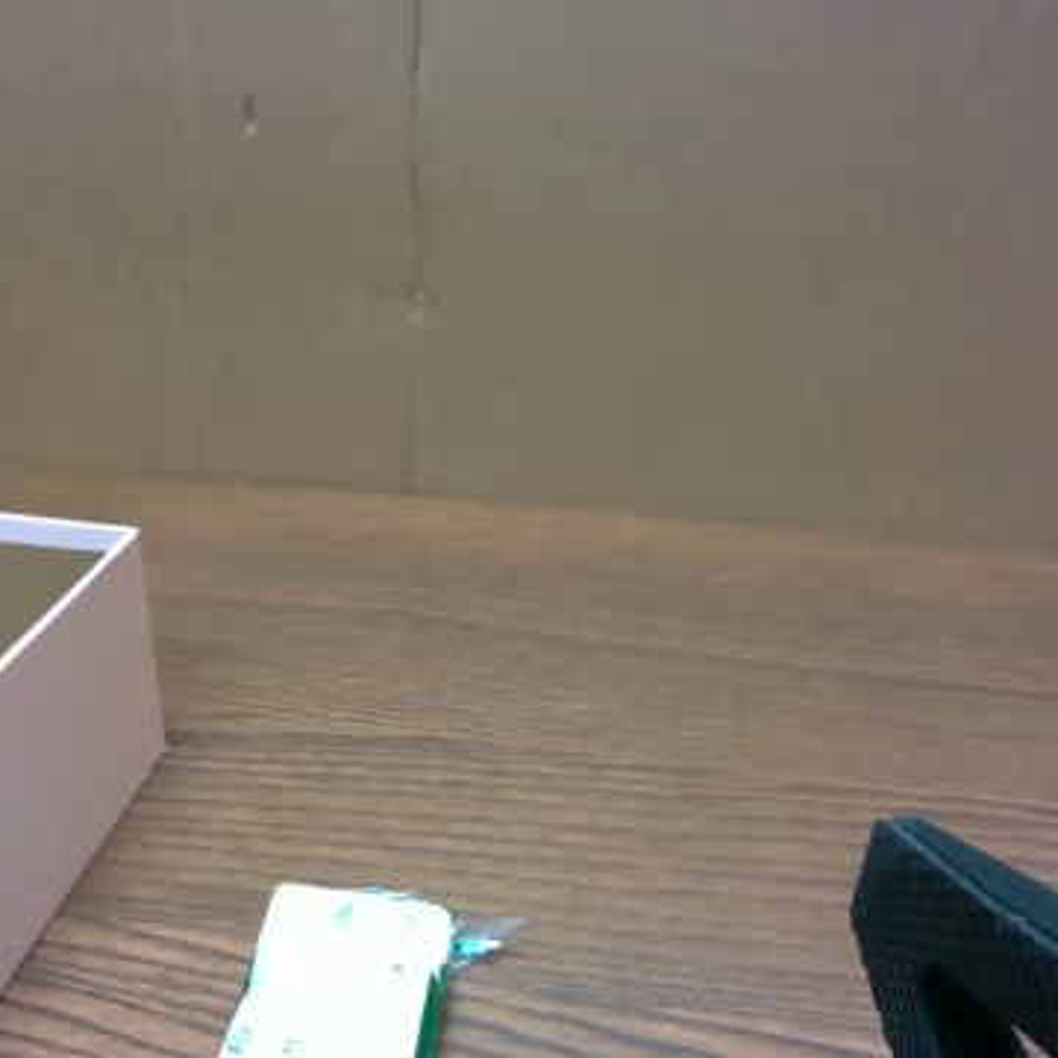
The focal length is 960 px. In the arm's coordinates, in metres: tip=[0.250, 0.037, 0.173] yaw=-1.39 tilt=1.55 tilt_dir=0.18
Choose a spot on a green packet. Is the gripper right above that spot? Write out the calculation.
Green packet: at (362, 950)
Spot straight below the gripper: below the image
Error right in the image ≈ -0.007 m
Error up in the image ≈ 0.128 m
Image right, in the arm's axes = (cos(yaw), sin(yaw)) = (cos(-1.39), sin(-1.39)) = (0.180, -0.984)
Image up, in the arm's axes = (-sin(yaw), cos(yaw)) = (0.984, 0.180)
Move = error right * image right + error up * image up = -0.007 * (0.180, -0.984) + 0.128 * (0.984, 0.180) = (0.125, 0.030) m
New position = tip + move = (0.250, 0.037) + (0.125, 0.030) = (0.375, 0.067) m
Distance to move = sqrt(0.125^2 + 0.030^2) = 0.129 m
Lined up (within 0.02 m)? 0.129 >= 0.02, so no
